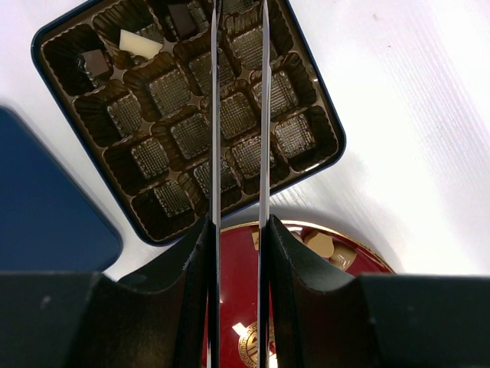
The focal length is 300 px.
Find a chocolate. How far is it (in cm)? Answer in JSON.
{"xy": [182, 21], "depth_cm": 23.6}
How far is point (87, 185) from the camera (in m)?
0.290
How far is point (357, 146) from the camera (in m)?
0.288
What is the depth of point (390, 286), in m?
0.034
